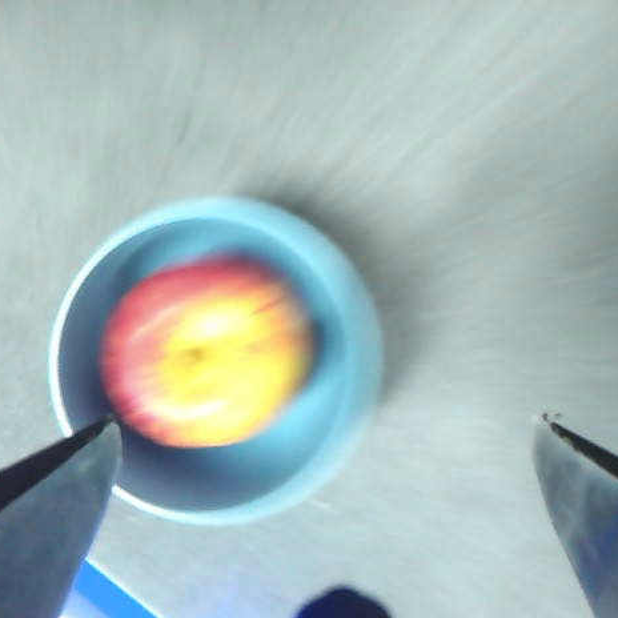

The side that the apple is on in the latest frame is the left.
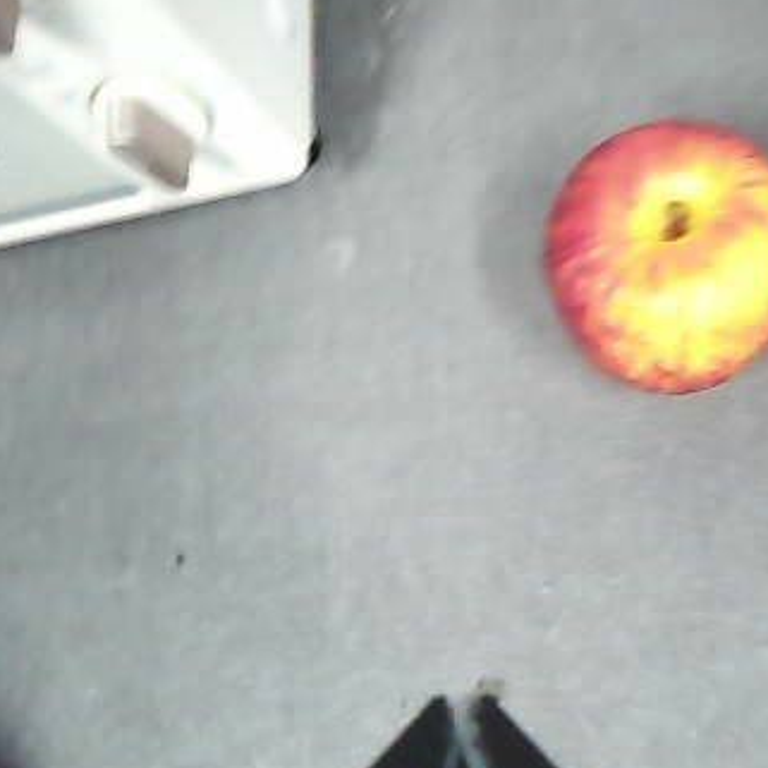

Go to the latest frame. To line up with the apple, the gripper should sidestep right.
